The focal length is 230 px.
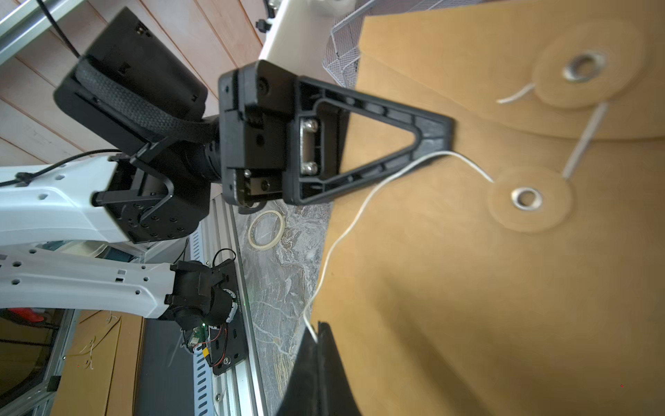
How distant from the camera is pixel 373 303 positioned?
0.12 m

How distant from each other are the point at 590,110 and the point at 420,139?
0.155 ft

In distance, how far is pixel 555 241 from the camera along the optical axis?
76mm

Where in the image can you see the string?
(359, 212)

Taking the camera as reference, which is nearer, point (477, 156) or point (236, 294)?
point (477, 156)

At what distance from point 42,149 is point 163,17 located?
345 mm

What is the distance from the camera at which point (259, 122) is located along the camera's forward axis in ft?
0.36

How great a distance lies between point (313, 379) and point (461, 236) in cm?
7.2

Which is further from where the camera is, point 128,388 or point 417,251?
point 128,388

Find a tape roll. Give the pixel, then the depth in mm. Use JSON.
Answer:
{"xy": [266, 230], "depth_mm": 536}

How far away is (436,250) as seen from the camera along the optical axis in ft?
0.32

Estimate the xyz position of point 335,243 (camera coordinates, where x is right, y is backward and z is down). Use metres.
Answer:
(0.010, -0.138, 0.021)

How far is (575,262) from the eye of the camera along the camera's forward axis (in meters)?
0.07

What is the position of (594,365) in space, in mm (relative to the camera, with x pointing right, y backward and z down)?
(89, -75, 48)

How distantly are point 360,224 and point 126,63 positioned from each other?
0.507 feet

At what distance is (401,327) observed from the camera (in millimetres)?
112

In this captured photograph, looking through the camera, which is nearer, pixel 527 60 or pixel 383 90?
pixel 527 60

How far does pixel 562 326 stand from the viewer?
0.256 feet

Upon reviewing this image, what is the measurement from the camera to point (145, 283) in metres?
0.31
